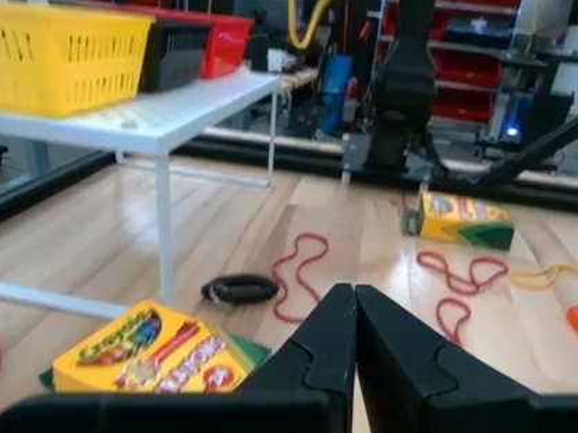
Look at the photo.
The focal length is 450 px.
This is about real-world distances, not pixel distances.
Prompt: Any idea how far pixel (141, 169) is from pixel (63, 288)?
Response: Roughly 28.6 cm.

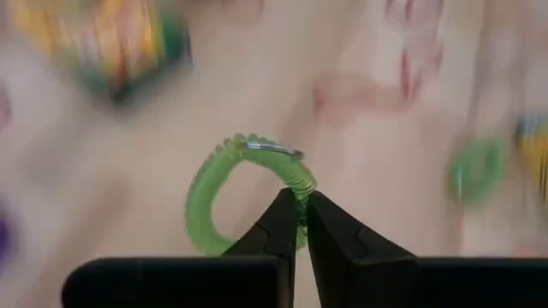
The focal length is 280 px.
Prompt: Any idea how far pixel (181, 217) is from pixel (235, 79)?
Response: Roughly 10.9 cm.

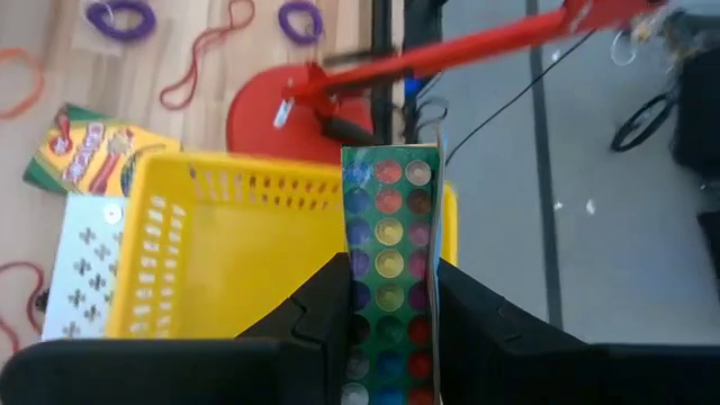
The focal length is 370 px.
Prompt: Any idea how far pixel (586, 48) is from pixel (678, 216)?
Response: Roughly 90.3 cm.

